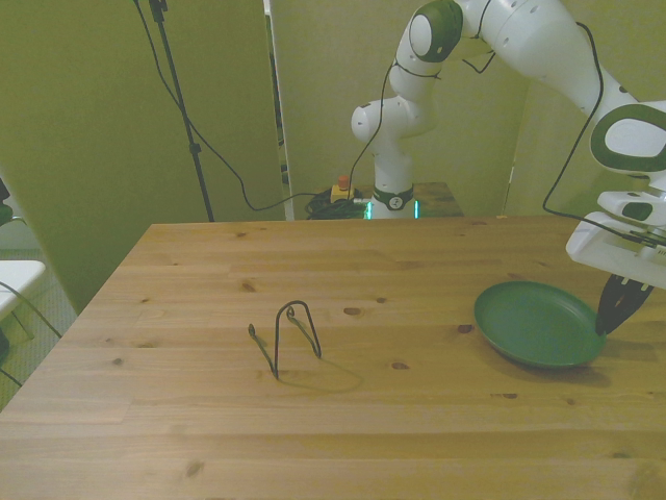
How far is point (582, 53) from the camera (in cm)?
62.5
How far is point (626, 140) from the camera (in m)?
0.527
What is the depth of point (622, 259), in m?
0.556
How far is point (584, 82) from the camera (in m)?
0.653
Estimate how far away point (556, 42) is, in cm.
60.4
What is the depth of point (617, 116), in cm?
53.4
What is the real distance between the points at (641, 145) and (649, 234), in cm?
12.0
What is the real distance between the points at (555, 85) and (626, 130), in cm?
18.5
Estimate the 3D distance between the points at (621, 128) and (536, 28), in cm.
20.0
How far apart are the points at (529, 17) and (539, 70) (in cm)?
8.1
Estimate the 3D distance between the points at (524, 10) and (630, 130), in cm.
24.2
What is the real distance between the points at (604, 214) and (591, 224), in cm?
2.2
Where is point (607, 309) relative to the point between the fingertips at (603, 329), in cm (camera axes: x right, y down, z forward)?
-0.9, -3.4, -2.2
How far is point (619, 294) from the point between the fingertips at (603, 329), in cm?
6.7
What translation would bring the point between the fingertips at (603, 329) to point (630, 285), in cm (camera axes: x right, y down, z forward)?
1.1, -7.1, -4.1
